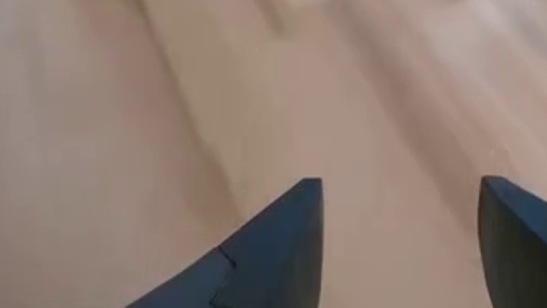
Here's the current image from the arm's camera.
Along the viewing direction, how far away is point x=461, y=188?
Maybe 311 mm.
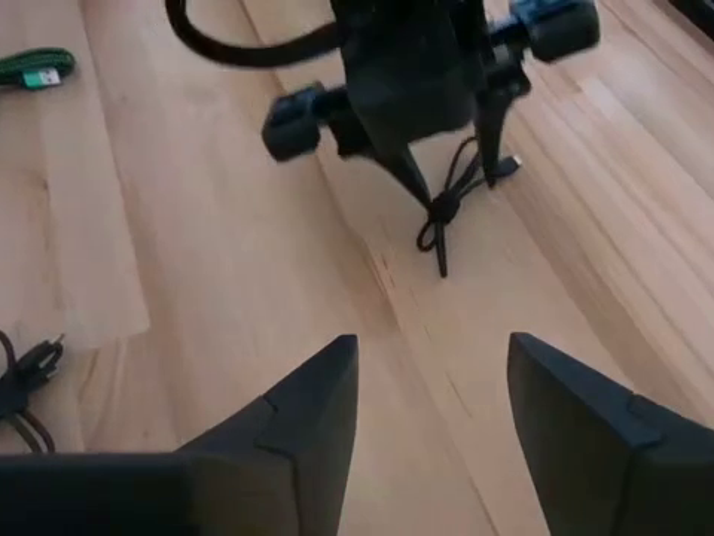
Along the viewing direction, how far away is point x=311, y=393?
Maybe 74 mm.
